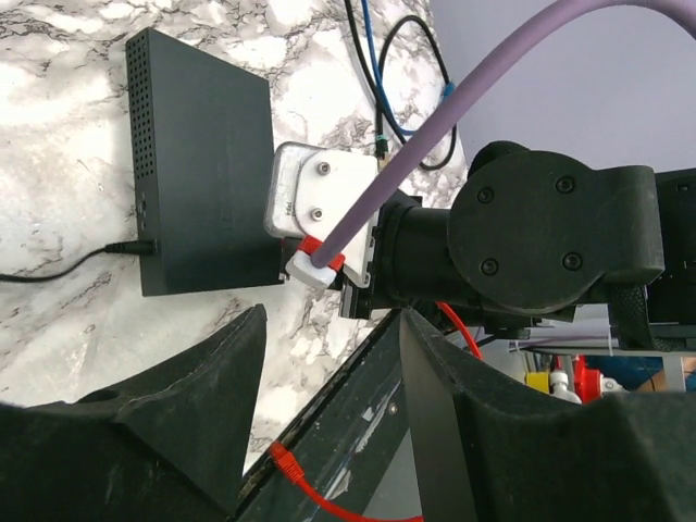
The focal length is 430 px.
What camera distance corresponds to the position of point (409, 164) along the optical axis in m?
0.126

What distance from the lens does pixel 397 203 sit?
0.839 ft

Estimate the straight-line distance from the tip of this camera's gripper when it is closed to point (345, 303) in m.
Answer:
0.089

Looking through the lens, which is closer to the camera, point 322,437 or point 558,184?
point 558,184

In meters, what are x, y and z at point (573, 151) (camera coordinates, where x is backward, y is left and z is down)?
(-0.704, -0.371, -0.191)

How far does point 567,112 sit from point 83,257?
2.344ft

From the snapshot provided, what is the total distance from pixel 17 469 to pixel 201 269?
0.759ft

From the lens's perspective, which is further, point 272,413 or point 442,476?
point 272,413

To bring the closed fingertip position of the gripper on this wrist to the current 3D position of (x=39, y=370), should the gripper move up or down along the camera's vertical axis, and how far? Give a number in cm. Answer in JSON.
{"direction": "down", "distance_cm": 3.4}

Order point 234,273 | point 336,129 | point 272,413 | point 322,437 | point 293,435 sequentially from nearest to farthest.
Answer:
1. point 234,273
2. point 272,413
3. point 293,435
4. point 322,437
5. point 336,129

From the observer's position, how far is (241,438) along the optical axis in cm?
11.6

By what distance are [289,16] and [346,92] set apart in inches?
3.79

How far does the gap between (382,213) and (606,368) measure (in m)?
1.508

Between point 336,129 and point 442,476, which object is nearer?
point 442,476

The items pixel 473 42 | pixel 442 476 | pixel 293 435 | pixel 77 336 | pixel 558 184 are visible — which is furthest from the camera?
pixel 473 42

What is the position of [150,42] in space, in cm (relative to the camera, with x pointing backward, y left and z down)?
(-24.8, 11.8, -13.2)

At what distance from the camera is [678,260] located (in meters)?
0.189

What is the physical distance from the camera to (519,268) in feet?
0.497

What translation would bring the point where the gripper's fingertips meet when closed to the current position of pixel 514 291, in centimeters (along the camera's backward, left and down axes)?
(-0.2, -6.5, -1.0)

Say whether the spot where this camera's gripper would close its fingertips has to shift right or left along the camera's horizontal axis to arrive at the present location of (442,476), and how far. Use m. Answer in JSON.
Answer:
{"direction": "right", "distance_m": 0.024}

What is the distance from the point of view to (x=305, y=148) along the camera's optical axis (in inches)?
7.20

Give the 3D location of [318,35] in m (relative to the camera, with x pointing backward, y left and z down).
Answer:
(-0.427, 0.033, -0.233)

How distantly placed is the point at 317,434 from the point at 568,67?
65.0cm

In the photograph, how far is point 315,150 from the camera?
0.607 feet

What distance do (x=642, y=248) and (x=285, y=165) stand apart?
13.5 centimetres

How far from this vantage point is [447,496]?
7.9cm

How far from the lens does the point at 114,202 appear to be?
0.817ft
